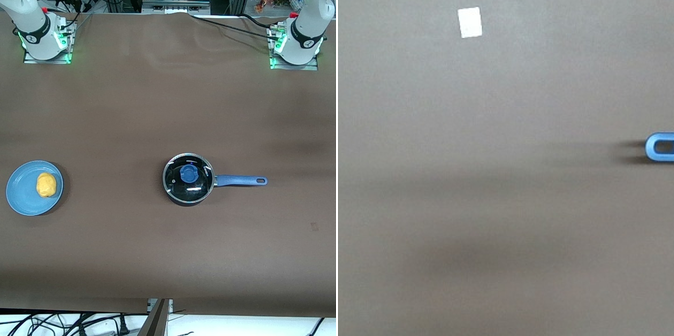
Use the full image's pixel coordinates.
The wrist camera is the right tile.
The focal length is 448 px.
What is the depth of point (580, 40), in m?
0.528
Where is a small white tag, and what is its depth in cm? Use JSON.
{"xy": [471, 23], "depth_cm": 51.6}
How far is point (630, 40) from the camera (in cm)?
53.1
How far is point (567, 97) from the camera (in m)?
0.545
